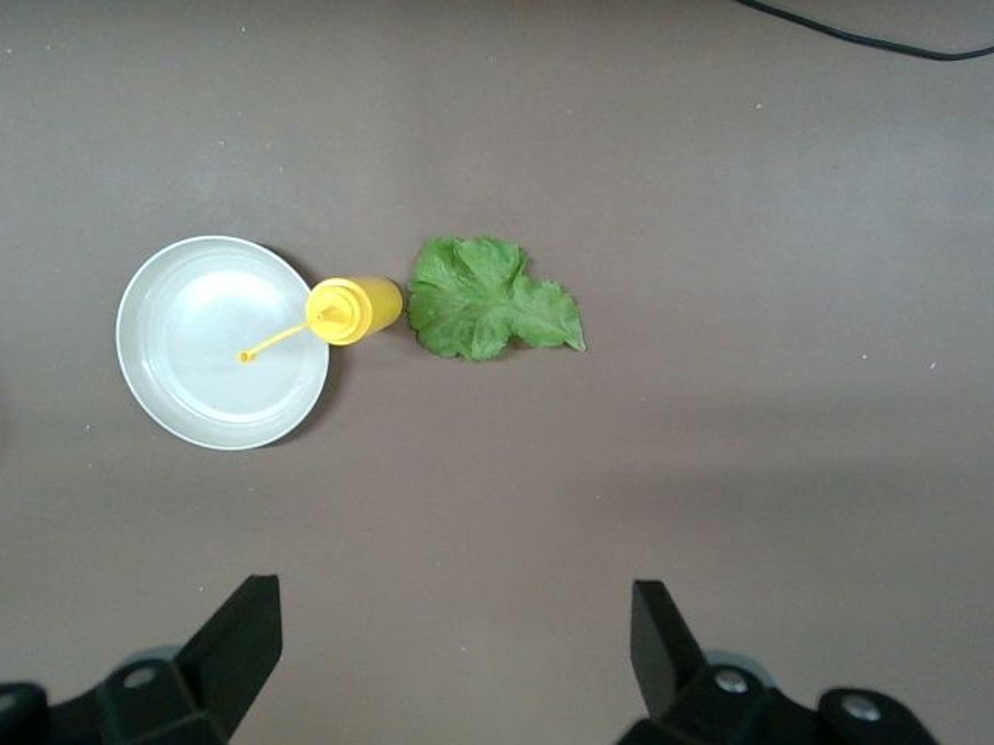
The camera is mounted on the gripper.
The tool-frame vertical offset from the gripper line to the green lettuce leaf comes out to eight centimetres up.
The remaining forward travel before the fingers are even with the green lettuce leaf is forty centimetres.
